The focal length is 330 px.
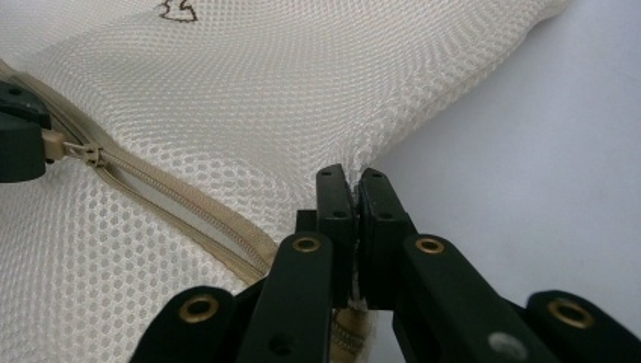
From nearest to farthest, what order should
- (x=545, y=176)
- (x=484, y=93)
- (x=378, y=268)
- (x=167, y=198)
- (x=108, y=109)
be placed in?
(x=378, y=268)
(x=167, y=198)
(x=108, y=109)
(x=545, y=176)
(x=484, y=93)

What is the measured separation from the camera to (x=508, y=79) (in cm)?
17.9

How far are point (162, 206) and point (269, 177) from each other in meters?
0.034

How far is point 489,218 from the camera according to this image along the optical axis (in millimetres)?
142

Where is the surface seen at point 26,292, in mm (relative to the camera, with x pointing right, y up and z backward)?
(-95, -36, -106)

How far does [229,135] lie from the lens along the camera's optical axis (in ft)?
0.419

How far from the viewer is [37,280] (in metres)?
0.105

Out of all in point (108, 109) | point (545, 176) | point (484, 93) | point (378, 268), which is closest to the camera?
point (378, 268)

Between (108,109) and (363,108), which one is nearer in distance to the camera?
(108,109)

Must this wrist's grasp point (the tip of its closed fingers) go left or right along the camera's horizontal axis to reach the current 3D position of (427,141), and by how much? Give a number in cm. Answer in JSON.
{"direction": "right", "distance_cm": 4.4}

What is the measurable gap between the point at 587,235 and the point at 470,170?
0.171ft

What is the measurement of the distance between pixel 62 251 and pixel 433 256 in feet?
0.369

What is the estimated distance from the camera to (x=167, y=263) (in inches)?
3.77

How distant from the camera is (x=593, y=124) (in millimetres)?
161

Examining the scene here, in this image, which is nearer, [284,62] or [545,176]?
[545,176]

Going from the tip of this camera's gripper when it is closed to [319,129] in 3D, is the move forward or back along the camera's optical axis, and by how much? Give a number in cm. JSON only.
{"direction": "forward", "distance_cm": 3.4}

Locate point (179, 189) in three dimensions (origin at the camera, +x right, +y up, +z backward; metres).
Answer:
(-0.042, -0.003, -0.099)

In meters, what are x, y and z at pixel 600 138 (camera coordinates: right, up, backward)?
(0.135, 0.021, -0.157)

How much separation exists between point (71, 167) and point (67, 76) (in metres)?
0.061

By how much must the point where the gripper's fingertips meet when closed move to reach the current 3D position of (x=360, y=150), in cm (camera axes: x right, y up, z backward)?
(0.5, 1.7, -0.1)

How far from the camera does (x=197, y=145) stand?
0.112m

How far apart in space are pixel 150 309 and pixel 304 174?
6.4 cm

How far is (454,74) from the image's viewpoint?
130 millimetres

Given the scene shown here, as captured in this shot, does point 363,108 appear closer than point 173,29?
Yes

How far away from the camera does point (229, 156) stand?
109 millimetres

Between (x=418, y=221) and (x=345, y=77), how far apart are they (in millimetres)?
81

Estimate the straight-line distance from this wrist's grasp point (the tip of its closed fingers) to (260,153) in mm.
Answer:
36
